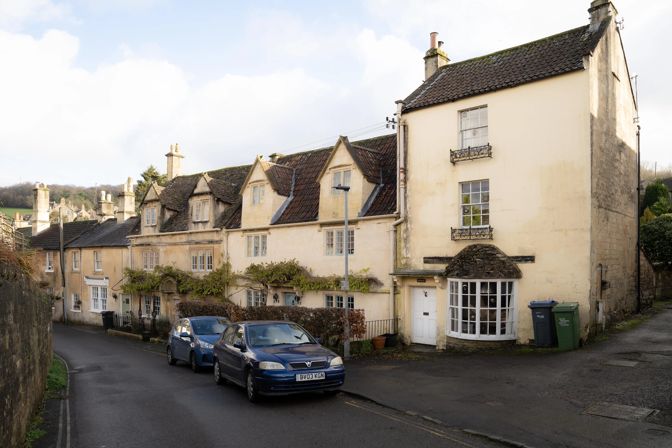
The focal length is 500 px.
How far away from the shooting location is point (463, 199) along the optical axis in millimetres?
18125

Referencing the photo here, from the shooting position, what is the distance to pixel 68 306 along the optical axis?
131 ft

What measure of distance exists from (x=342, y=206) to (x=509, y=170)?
7.65 metres

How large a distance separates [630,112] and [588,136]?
7201mm

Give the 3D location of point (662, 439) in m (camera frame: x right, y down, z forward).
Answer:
(5.07, 3.35, 7.69)

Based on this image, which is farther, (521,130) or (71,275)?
(71,275)

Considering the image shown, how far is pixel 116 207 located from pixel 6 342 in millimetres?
59894

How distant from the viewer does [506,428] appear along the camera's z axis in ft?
28.4

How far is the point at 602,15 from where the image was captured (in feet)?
58.4

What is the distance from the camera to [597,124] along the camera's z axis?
16156 mm

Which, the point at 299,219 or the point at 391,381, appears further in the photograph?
the point at 299,219

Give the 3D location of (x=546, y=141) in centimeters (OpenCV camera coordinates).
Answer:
(687, -269, 1620)

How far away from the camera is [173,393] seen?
1266 centimetres

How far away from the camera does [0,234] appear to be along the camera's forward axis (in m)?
11.0

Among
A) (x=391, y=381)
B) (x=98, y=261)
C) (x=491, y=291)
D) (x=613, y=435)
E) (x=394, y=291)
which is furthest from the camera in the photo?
(x=98, y=261)

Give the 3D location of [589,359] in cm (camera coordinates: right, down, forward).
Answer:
(683, 364, 1336)

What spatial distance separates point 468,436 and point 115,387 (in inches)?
401

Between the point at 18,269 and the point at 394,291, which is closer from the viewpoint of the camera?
the point at 18,269

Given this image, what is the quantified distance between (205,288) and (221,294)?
1118mm

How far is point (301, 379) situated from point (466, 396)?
371 cm

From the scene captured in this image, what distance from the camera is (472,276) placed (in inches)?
638

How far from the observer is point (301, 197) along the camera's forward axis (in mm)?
25453

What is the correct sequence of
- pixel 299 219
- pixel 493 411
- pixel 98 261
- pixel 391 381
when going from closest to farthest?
pixel 493 411
pixel 391 381
pixel 299 219
pixel 98 261
